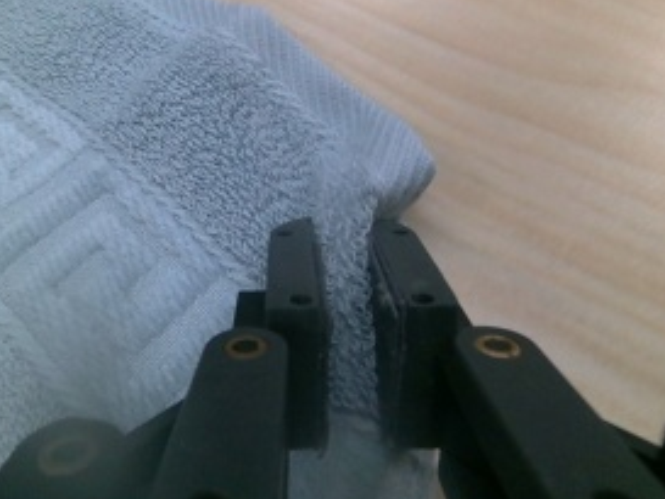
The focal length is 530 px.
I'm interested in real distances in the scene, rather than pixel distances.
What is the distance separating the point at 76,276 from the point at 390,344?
64 millimetres

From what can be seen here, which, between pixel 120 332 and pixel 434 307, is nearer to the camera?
pixel 434 307

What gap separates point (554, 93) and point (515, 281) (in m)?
0.054

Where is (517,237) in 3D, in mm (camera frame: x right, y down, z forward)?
(42, -3, 123)

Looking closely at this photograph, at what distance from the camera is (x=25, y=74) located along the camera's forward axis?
140mm

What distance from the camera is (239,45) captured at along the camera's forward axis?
0.132 meters

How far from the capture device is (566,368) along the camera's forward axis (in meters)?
0.111

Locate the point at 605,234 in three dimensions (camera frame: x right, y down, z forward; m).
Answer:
(0.061, -0.003, 0.123)

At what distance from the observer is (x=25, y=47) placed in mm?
146

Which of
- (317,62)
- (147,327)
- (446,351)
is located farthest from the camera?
(317,62)

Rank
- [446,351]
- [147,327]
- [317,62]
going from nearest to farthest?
[446,351] < [147,327] < [317,62]

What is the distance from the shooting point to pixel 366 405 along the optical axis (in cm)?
8.7

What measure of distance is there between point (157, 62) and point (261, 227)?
0.064m

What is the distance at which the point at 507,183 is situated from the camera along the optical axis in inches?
5.07

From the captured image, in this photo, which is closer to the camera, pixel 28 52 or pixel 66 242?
pixel 66 242

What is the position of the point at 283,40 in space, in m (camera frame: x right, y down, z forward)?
(-0.013, -0.054, 0.133)

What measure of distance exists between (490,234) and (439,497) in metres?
0.061

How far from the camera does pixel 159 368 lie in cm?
9.3

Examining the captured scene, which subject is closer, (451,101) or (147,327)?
(147,327)

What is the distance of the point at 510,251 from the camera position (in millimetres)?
122

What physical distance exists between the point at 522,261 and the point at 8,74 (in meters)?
0.145

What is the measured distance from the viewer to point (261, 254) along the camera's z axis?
0.328 ft
